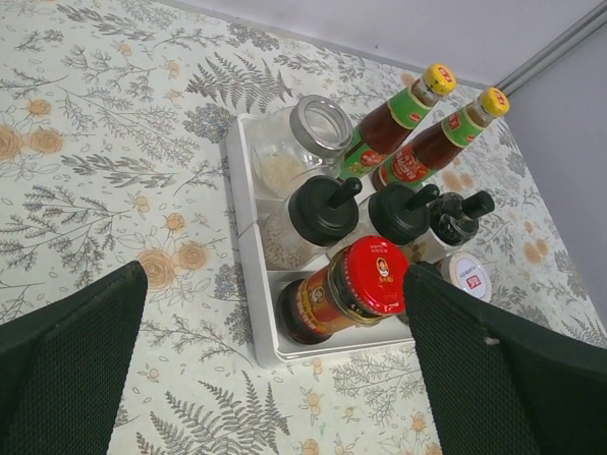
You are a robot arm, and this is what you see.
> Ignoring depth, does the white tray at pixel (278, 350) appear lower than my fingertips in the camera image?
Yes.
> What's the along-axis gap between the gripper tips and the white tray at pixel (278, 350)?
Roughly 7.6cm.
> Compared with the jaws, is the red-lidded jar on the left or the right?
It's right for the red-lidded jar.
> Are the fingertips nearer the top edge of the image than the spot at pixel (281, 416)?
Yes.
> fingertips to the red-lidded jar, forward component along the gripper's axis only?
The red-lidded jar is 9.1cm ahead.
